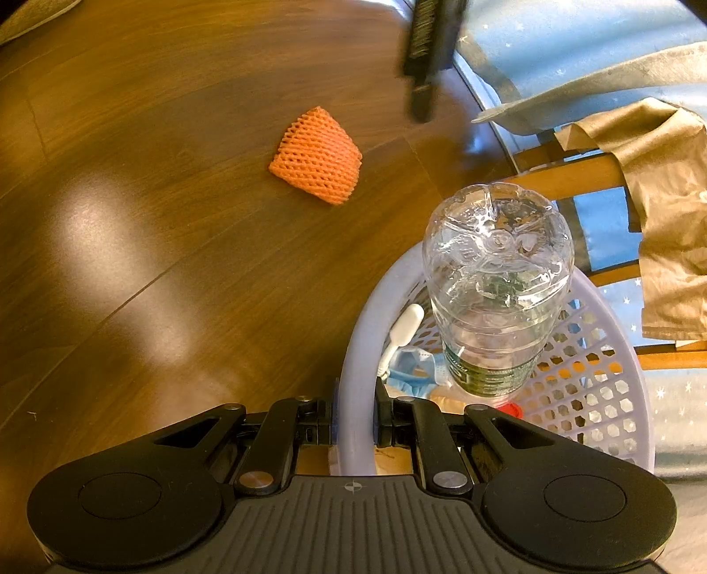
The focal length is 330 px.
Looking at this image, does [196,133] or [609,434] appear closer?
[609,434]

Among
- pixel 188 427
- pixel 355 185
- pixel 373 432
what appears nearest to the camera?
pixel 188 427

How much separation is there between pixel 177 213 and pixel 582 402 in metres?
0.346

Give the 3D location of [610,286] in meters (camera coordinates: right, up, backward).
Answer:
(0.721, 0.068, -0.727)

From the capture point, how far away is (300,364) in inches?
11.55

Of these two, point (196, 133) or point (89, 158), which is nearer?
point (89, 158)

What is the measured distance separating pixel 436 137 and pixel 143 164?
17.21 inches

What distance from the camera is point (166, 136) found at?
22.5 centimetres

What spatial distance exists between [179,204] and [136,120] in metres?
0.092

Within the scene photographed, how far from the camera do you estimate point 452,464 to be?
0.061 metres

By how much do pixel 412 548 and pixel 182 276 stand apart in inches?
9.66

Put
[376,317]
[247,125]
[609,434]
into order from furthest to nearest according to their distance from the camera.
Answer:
[247,125] > [609,434] > [376,317]

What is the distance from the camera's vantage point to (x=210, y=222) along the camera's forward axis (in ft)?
0.818

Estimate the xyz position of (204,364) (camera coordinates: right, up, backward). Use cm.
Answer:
(-11.3, -4.1, -23.9)

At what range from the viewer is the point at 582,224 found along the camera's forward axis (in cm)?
72.3

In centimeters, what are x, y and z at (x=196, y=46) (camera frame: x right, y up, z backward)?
(-16.2, 27.5, -23.8)

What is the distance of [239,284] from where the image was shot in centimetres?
26.3

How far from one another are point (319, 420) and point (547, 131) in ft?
2.823

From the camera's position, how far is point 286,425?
0.259 feet

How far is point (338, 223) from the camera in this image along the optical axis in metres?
0.334

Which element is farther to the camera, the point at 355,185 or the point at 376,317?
the point at 355,185

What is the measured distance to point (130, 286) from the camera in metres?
0.206

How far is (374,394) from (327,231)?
240 mm
